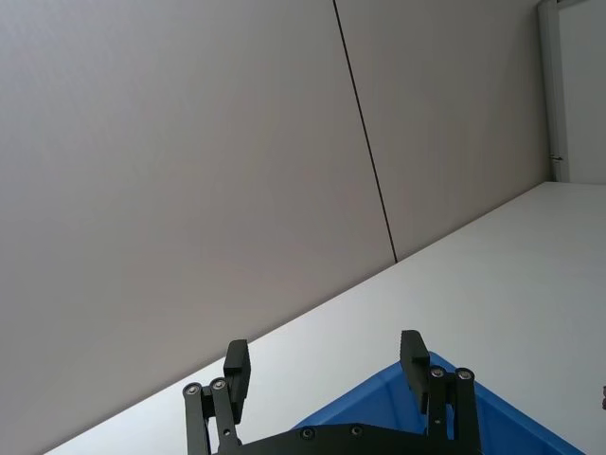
**Work out how far the point at (305,31) is from the camera's viewpoint. Answer in a sentence.**
It's about 525 mm away.

**between the point at (307,227) and the point at (315,348) which is further from camera
Tell me briefly.**
The point at (307,227).

**Range to the point at (267,78)? Answer in a sentence.**
I'd estimate 508 mm.

